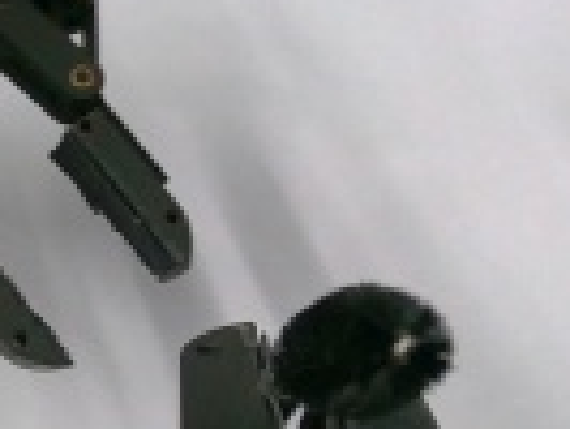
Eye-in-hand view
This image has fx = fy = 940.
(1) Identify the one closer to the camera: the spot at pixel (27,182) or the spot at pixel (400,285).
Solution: spot at pixel (400,285)
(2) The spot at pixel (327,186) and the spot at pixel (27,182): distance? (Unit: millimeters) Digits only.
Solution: 116
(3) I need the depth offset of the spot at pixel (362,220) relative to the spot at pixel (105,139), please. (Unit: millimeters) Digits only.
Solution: 102
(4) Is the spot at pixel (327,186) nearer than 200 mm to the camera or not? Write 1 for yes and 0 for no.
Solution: 0
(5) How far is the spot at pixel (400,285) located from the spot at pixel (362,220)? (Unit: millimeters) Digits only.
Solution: 29
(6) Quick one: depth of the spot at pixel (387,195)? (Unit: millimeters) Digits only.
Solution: 317
